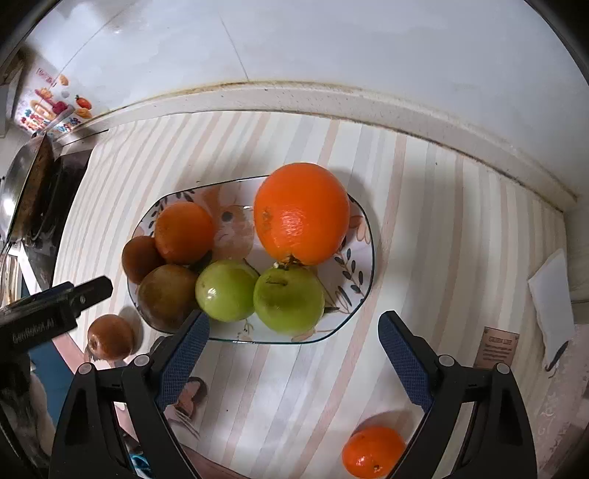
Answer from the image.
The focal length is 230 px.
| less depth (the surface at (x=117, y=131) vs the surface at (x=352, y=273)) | surface at (x=352, y=273) |
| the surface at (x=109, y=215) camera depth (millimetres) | 293 |
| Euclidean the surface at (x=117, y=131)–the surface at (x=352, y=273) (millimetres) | 559 |
